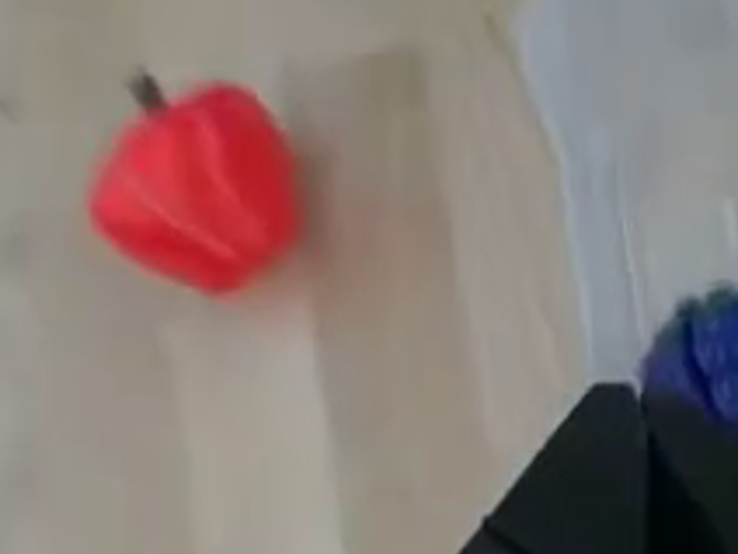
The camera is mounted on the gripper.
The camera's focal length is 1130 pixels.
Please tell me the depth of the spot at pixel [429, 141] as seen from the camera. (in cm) It's about 34.6 cm away.
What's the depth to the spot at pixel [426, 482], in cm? Around 32.7 cm.
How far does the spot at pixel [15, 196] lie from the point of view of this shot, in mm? Close to 394 mm.
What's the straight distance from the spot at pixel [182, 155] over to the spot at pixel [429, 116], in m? I'd say 0.077 m.
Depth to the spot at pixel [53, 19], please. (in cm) 40.3 cm, roughly.
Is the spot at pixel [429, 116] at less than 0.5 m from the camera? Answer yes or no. Yes
